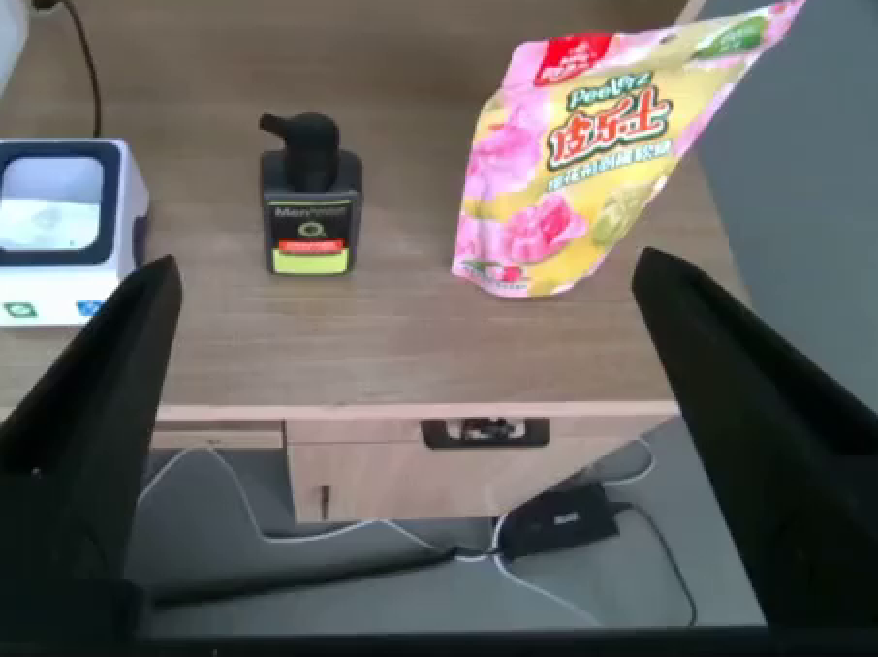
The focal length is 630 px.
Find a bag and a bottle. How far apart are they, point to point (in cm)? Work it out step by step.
Bag: at (599, 111), depth ≈ 38.9 cm
Bottle: at (311, 171), depth ≈ 38.2 cm
Difference in the image plane ≈ 18.3 cm
Depth difference = 38.9 − 38.2 = 0.7 cm
Straight-line distance = √(difference in the image plane² + depth difference²) = √(18.3² + 0.7²) = 18.3 cm
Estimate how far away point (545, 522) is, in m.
1.112
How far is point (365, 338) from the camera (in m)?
0.453
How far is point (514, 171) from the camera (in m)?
0.410
